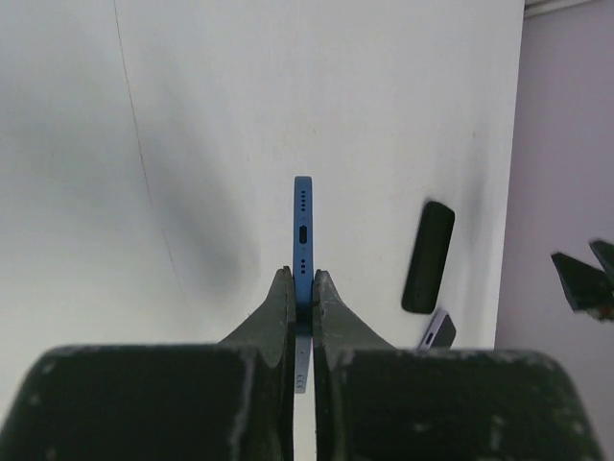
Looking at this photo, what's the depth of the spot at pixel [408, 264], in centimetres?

48.0 cm

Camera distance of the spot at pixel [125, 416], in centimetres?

3.1 cm

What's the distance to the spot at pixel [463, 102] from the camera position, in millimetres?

525 mm

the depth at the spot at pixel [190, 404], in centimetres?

3.1 cm

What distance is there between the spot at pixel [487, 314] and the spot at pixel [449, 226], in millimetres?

306 mm

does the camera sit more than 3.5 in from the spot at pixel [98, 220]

Yes

